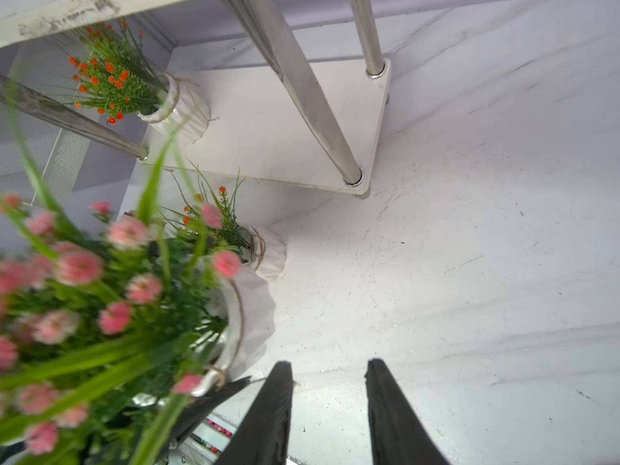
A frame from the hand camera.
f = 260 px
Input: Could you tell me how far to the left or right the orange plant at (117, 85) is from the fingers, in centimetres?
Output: 28.2 to the left
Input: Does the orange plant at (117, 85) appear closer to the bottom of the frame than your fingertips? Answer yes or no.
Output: no
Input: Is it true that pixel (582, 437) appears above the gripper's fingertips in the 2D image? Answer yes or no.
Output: no
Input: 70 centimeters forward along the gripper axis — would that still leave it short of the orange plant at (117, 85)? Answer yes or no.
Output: no
